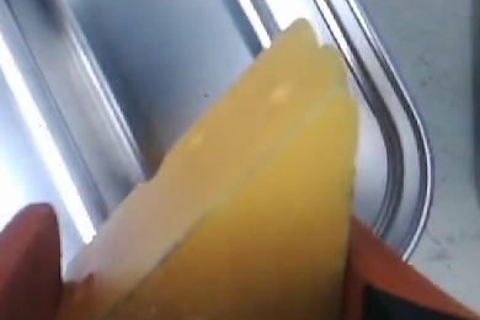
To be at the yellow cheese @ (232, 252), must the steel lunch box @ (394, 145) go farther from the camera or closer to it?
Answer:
closer
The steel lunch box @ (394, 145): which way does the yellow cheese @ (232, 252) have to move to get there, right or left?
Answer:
right
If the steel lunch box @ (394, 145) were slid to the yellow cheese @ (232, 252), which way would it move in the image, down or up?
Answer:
down
